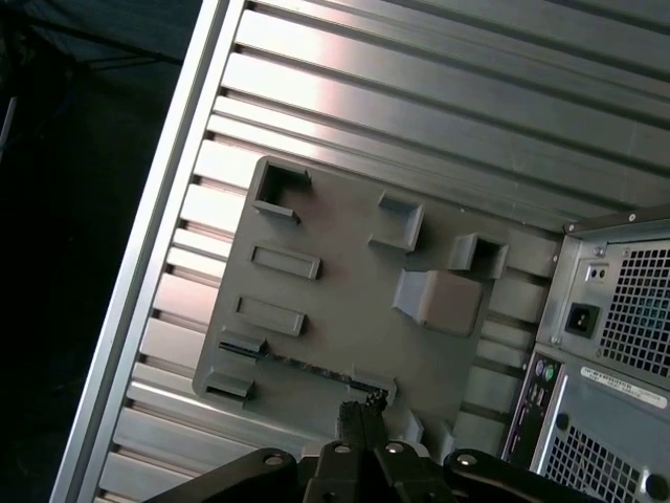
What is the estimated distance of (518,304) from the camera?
1.137 ft

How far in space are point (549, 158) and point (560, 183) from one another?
0.077 ft

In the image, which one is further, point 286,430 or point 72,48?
point 72,48

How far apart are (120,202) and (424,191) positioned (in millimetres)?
1076

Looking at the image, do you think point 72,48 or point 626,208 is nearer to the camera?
point 626,208

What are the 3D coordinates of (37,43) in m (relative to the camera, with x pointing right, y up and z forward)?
(-0.774, 0.558, 1.073)

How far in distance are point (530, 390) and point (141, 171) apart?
1.158m

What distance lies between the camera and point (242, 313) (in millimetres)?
334

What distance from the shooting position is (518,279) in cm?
35.0

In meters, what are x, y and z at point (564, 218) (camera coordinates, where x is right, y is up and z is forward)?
(0.195, 0.032, 0.347)

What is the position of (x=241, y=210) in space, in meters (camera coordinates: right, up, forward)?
(-0.078, 0.040, 0.353)

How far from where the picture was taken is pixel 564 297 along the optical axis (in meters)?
0.333

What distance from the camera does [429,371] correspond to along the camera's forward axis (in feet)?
1.117

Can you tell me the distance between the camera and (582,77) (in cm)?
35.0

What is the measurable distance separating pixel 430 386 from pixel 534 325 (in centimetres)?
10.2

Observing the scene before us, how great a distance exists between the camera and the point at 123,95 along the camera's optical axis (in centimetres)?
119.0

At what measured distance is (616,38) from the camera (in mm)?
351

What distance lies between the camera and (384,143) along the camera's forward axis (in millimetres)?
352

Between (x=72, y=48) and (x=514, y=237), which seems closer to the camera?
(x=514, y=237)

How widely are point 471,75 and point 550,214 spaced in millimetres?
135

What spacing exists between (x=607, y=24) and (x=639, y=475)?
0.351 metres
